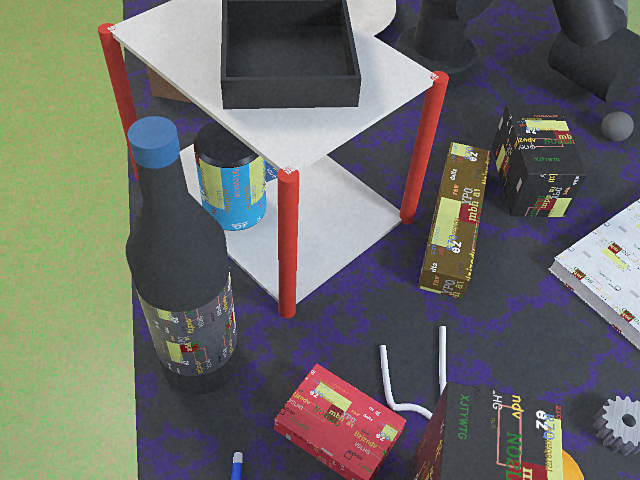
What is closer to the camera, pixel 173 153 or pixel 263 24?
pixel 173 153

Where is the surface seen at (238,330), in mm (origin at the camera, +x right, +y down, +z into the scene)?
(-84, 93, 658)

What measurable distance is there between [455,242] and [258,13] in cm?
31.3

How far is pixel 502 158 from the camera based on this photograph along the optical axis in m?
0.801

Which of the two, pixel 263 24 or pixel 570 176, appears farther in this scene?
pixel 570 176

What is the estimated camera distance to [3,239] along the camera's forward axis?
64.48 inches

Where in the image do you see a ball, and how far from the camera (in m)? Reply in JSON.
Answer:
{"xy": [617, 126], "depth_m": 0.835}

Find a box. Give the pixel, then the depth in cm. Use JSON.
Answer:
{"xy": [455, 222], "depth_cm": 71.4}

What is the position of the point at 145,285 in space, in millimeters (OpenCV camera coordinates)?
(-130, 34, 476)

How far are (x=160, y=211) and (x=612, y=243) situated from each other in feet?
1.731

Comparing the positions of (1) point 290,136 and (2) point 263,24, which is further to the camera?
(2) point 263,24

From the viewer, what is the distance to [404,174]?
80.8 centimetres

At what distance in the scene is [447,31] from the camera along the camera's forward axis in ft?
2.828

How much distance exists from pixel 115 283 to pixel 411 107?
0.973m

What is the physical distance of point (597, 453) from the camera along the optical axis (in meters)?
0.595

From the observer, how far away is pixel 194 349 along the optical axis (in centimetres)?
54.4

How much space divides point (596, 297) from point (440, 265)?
0.566 feet

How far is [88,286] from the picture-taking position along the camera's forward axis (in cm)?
156.2

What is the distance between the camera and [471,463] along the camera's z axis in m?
0.388
